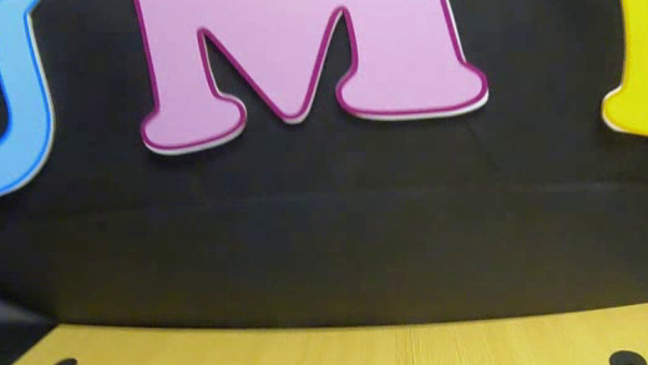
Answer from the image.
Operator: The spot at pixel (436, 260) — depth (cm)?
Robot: Roughly 45 cm from the viewpoint.
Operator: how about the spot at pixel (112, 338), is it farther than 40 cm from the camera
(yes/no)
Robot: yes
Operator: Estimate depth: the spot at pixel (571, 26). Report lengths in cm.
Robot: 35 cm, roughly.
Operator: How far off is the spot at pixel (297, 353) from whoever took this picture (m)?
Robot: Roughly 0.46 m.
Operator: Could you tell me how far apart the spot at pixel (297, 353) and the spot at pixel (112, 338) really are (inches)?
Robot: They're about 13 in apart.
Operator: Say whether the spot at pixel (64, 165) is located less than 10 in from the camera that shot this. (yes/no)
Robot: no
